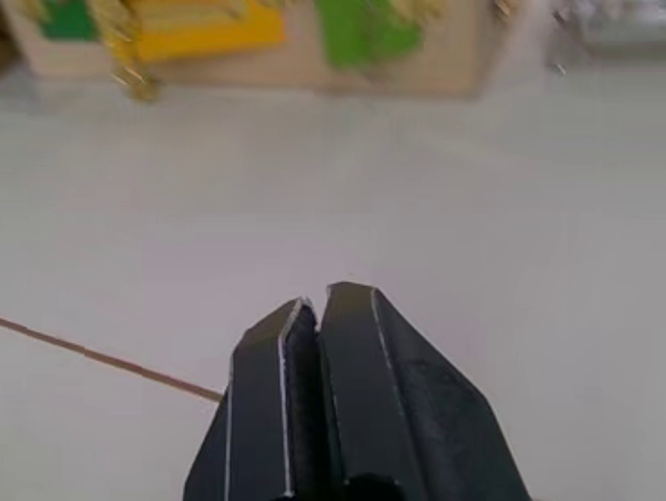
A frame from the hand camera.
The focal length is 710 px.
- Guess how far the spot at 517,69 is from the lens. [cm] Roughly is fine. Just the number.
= 39
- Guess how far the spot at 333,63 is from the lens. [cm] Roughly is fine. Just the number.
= 37
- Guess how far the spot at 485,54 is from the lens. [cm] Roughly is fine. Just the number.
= 37
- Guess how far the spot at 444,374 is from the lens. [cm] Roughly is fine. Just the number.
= 7
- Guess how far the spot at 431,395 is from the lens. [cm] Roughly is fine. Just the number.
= 7
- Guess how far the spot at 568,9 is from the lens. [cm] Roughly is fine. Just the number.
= 36
